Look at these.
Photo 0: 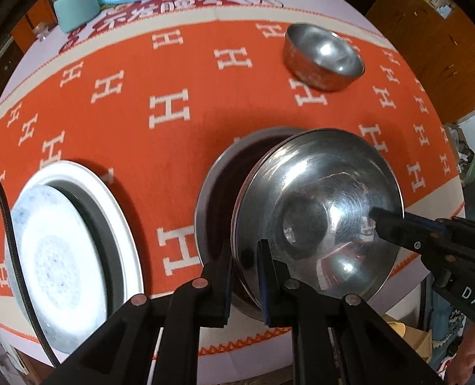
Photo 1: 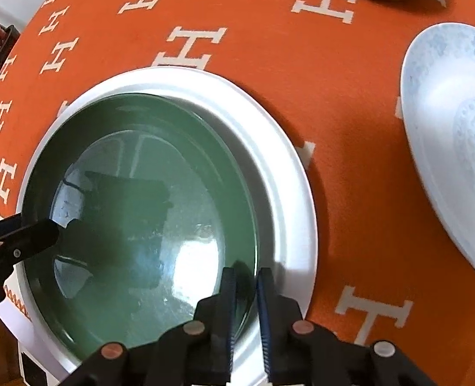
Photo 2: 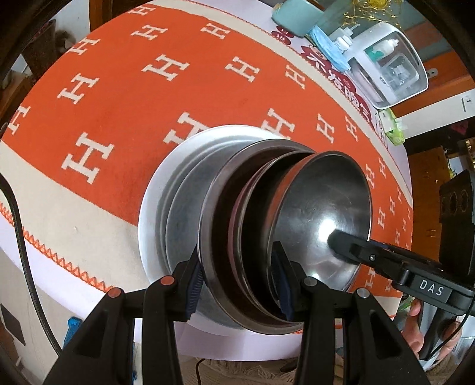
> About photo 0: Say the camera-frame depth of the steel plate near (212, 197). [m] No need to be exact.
Its depth is about 0.13 m.
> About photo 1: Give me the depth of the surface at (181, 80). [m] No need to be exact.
Somewhere near 0.15 m.
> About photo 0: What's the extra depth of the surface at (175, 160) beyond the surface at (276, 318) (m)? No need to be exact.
The surface at (175, 160) is 0.12 m farther back.
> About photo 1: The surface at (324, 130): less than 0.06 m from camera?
no
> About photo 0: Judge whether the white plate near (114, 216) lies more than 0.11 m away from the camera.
yes
